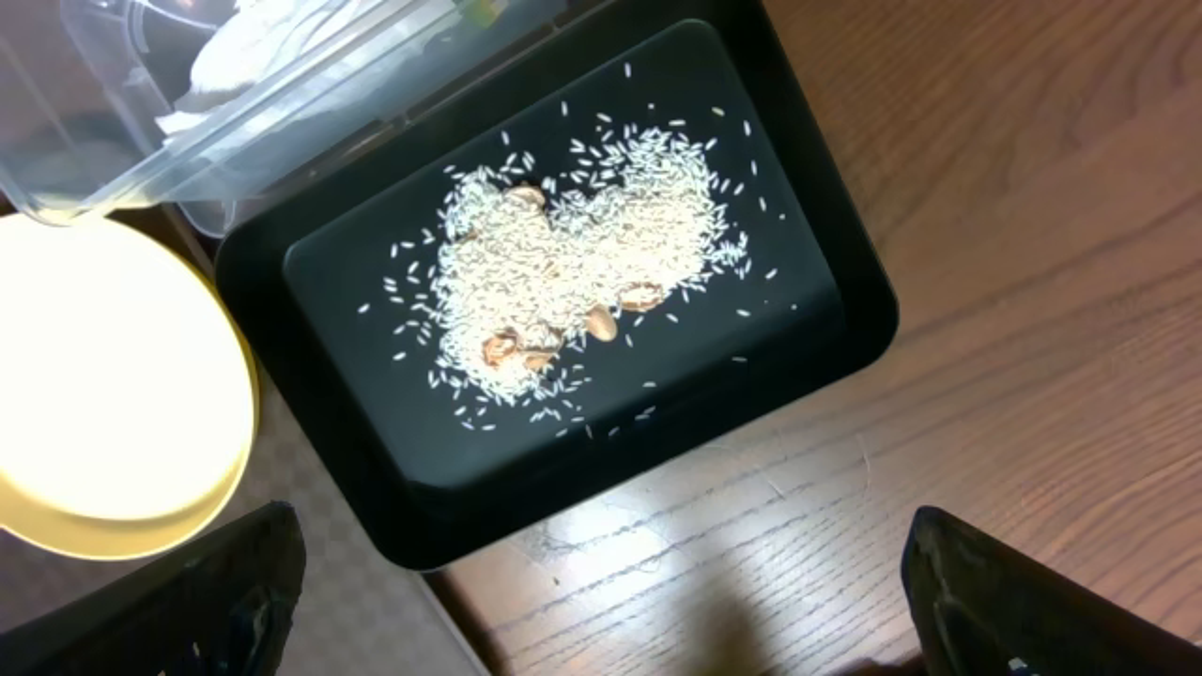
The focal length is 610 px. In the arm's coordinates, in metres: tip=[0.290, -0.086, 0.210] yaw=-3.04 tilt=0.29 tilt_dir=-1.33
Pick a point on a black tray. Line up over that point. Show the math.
Black tray: at (444, 485)
Spot straight below the gripper: (616, 343)
Error right in the image ≈ -0.095 m
Error up in the image ≈ -0.080 m
Image right, in the arm's axes = (cos(yaw), sin(yaw)) = (cos(-3.04), sin(-3.04)) = (-0.995, -0.101)
Image up, in the arm's axes = (-sin(yaw), cos(yaw)) = (0.101, -0.995)
Move = error right × image right + error up × image up = -0.095 × (-0.995, -0.101) + (-0.080) × (0.101, -0.995) = (0.086, 0.089) m
New position = tip + move = (0.290, -0.086) + (0.086, 0.089) = (0.376, 0.003) m
Distance to move = √(0.086² + 0.089²) = 0.124 m
Lined up already (within 0.02 m)? 0.124 ≥ 0.02, so no
